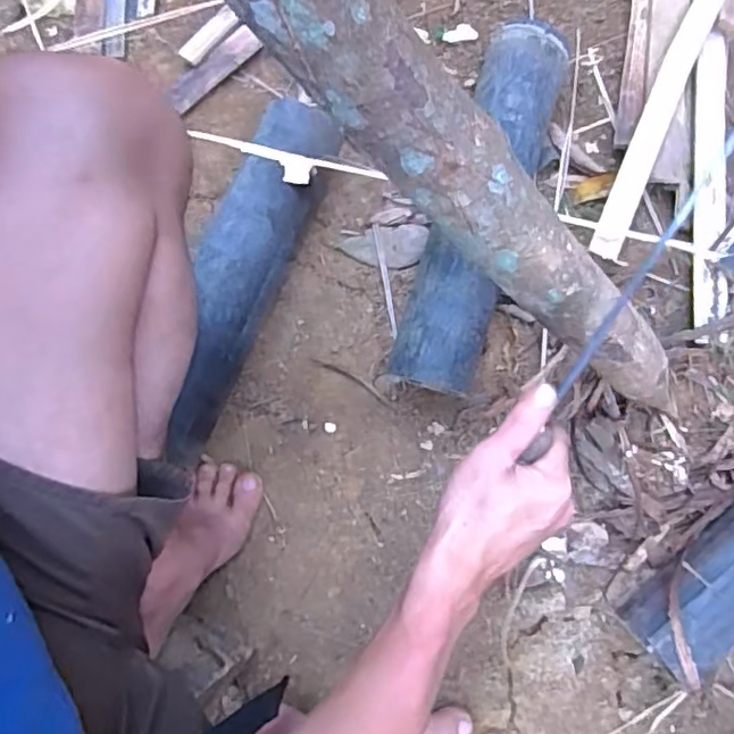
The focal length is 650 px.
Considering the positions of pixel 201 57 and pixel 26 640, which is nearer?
pixel 26 640

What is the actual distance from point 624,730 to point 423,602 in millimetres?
396

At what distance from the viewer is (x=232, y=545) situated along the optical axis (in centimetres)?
69.7

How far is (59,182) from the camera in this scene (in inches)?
14.73

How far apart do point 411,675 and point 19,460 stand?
26.9cm

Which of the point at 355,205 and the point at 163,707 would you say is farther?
the point at 355,205

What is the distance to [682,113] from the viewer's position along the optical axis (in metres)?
0.70

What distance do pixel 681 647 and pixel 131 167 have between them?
57.1 centimetres

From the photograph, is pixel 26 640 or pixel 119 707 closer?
pixel 26 640

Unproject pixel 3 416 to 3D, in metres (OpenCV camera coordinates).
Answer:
(-0.213, 0.029, 0.419)

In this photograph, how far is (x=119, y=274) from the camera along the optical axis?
40.2 cm

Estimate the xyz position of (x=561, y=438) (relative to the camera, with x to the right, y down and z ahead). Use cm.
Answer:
(13.5, 4.8, 43.1)

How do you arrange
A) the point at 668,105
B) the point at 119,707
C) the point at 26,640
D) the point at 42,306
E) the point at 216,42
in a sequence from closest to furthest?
the point at 26,640 → the point at 42,306 → the point at 119,707 → the point at 668,105 → the point at 216,42

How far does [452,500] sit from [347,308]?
0.40 metres

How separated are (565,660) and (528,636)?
0.138 ft

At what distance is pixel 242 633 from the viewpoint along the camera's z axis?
2.309 ft

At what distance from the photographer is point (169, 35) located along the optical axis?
33.88 inches

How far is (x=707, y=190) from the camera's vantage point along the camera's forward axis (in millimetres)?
705

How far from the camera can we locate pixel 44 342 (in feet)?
1.31

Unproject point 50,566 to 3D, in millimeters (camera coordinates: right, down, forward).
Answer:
(-204, 131, 458)

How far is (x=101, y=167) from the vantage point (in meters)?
0.38

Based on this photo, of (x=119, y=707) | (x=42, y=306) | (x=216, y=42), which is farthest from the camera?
(x=216, y=42)

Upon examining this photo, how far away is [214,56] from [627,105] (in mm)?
515
